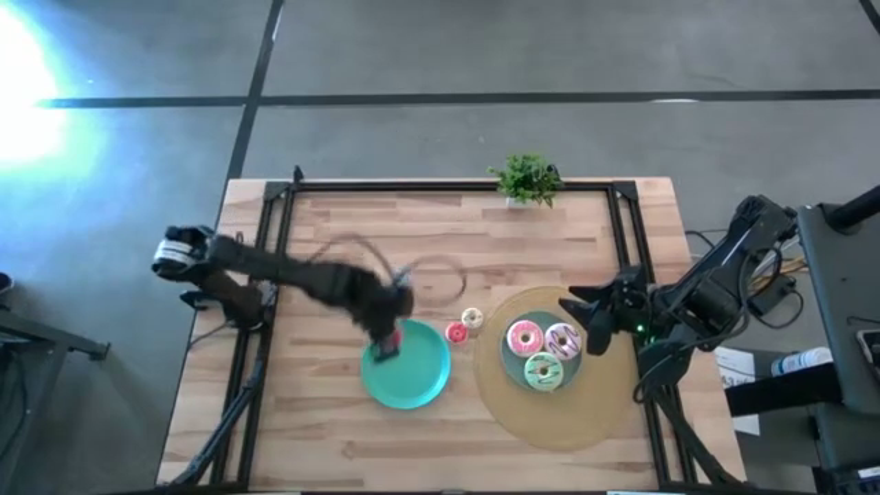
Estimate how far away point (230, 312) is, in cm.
89.0
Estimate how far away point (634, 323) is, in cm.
68.2
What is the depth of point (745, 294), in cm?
61.4
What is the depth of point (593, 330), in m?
0.65
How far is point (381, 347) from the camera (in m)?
0.84
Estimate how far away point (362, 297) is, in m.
0.75
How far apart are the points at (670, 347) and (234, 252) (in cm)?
64.3
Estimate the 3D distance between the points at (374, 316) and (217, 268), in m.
0.29
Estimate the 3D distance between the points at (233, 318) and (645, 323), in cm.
78.1
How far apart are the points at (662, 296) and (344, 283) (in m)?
0.63
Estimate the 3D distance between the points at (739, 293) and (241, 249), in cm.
73.3
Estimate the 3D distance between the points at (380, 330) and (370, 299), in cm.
12.0
